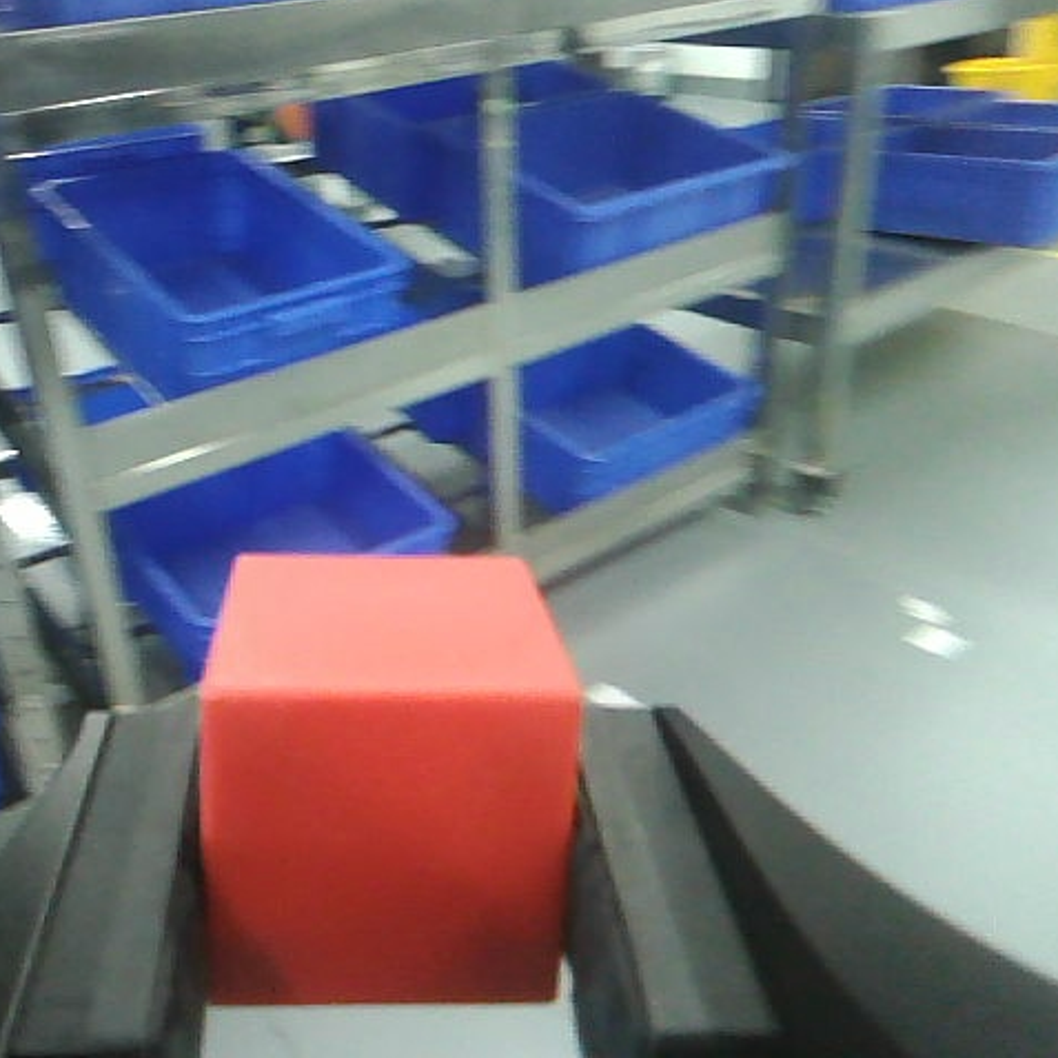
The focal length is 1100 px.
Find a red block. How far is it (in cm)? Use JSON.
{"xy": [387, 770], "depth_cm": 9.3}
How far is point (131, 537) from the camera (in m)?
1.559
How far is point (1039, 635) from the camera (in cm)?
166.0
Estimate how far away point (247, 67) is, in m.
1.158
